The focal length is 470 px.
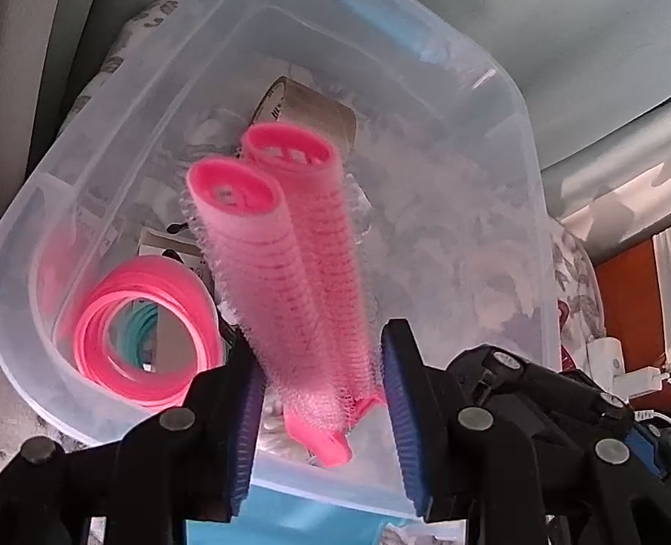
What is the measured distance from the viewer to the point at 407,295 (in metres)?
0.385

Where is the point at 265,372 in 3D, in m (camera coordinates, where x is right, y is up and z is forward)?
(-0.017, -0.024, 0.108)

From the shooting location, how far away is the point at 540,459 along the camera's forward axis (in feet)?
0.248

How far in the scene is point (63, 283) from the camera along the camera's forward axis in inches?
5.12

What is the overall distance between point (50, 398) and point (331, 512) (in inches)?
3.88

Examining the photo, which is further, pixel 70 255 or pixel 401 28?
pixel 401 28

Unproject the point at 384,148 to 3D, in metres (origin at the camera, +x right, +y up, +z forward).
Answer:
(0.050, 0.123, 0.448)

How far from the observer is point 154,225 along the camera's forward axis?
28.4cm

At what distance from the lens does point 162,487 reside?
0.212 ft

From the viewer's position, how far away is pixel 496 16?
32.9 centimetres

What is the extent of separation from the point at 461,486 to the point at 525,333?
14.3cm

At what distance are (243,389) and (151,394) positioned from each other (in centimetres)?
11.4

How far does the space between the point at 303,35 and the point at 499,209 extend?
0.594ft

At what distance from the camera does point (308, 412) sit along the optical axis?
118 mm

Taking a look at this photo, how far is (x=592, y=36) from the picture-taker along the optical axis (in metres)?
0.332

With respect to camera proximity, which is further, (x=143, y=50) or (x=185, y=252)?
(x=185, y=252)

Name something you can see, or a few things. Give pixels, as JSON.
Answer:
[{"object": "clear plastic bin", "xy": [519, 149]}, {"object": "pink hair-roller clip", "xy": [293, 255]}]

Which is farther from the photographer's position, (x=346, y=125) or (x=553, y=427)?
(x=346, y=125)
